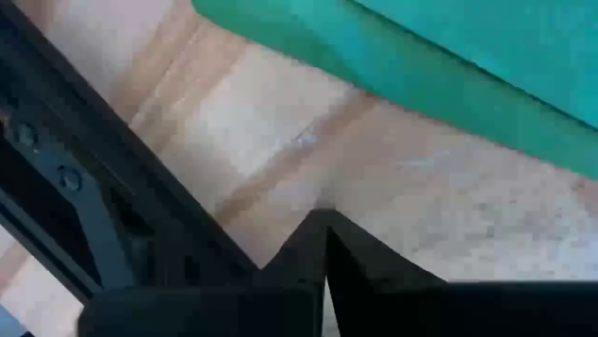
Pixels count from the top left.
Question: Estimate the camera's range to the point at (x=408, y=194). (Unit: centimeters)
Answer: 9.3 cm.

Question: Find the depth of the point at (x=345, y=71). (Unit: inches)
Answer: It's roughly 3.3 in from the lens.

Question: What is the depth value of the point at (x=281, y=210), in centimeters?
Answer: Somewhere near 11.0 cm.

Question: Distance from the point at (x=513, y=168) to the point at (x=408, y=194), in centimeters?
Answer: About 2.8 cm, straight-line.

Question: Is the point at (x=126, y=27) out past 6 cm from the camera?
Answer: yes

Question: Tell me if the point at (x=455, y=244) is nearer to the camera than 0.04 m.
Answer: no

